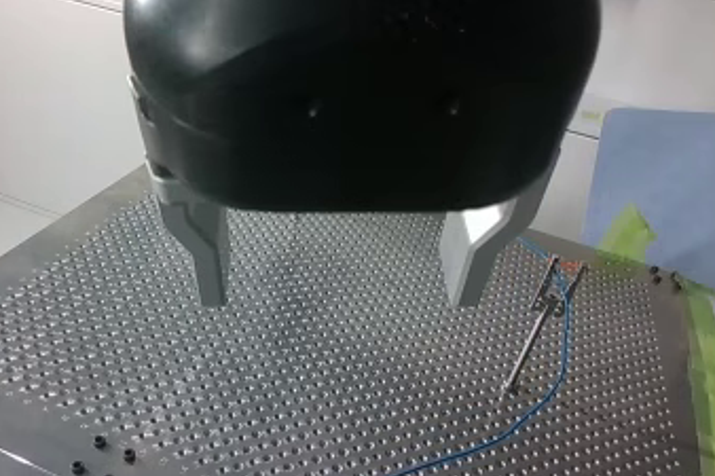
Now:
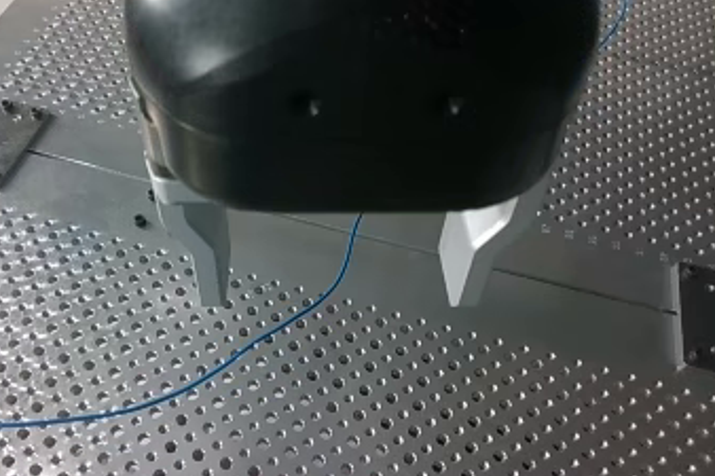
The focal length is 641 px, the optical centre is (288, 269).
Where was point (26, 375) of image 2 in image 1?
out of view
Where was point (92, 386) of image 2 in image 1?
out of view
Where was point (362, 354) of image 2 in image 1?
out of view
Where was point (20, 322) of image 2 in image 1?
out of view
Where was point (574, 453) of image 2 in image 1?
out of view
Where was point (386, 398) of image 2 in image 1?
out of view
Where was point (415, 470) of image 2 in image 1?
out of view
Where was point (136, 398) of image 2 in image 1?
out of view
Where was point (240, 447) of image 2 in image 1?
out of view
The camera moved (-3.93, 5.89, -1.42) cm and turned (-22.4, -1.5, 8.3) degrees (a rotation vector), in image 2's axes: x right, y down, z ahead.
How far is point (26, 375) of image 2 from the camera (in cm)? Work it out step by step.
Match in image 1: out of view, so can't triangulate
Estimated depth ≈ 46.8 cm
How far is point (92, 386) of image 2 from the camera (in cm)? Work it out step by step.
Match in image 1: out of view, so can't triangulate
Estimated depth ≈ 46.6 cm
